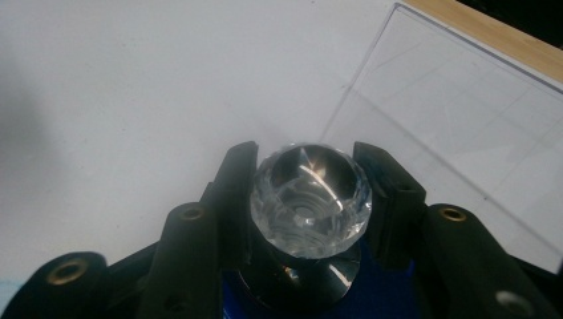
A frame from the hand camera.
The real-world distance between pixel x=80, y=77 and pixel x=195, y=13 is approximately 11.9 cm.
In this image, the depth of pixel x=442, y=85 is roughly 23.1 cm.
In camera coordinates, pixel x=234, y=214 has a depth of 7.6 cm.
Measured from the camera, pixel x=223, y=222 is 7.6 cm away.
Pixel x=222, y=43 lies at roughly 24.9 cm from the camera.
The distance from the camera to pixel x=80, y=77 is 21.4 cm.
The vector from pixel x=234, y=214 to pixel x=442, y=85 has a length of 22.3 cm.
